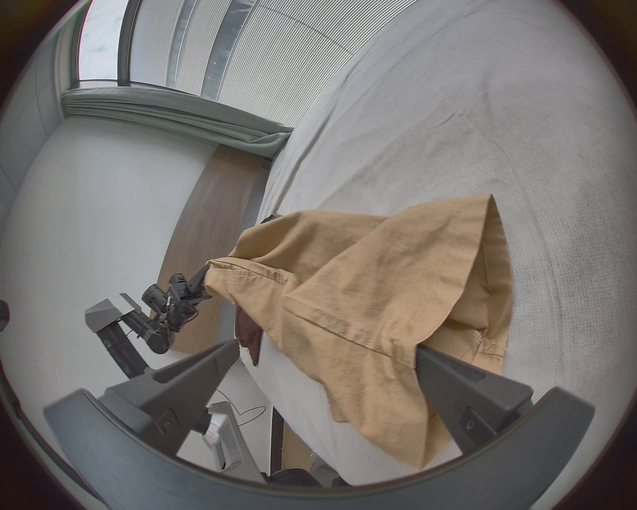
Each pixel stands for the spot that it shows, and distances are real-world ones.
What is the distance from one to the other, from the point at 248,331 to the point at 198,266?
0.607m

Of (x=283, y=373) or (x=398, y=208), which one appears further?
(x=283, y=373)

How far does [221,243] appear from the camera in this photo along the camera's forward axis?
96.8 centimetres

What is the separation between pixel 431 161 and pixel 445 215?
0.110 meters

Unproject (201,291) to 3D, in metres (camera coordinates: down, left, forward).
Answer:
(0.081, 0.262, 0.334)

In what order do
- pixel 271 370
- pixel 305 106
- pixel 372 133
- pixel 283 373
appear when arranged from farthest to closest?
pixel 305 106 > pixel 271 370 > pixel 283 373 > pixel 372 133

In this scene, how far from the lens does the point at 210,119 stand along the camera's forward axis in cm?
88.7

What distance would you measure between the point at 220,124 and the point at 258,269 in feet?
4.284

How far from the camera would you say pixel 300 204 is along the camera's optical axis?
1.553 ft

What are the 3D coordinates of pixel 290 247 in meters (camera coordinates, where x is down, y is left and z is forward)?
(-0.009, 0.036, 0.213)

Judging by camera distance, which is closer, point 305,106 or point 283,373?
point 283,373

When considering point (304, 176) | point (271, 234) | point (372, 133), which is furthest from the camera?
point (304, 176)

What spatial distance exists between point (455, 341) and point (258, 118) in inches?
55.85

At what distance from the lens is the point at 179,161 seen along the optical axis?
964mm

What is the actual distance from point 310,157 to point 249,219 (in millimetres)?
777

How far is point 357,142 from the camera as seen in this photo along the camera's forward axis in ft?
0.986

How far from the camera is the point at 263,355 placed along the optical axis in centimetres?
43.9

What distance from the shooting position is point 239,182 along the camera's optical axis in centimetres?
113.2

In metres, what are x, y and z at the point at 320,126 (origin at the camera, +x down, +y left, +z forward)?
(-0.453, -0.007, 0.521)

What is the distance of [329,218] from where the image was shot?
0.180 m

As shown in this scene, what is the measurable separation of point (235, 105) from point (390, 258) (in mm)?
1443

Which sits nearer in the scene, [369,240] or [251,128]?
[369,240]

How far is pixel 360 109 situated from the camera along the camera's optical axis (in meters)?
0.323
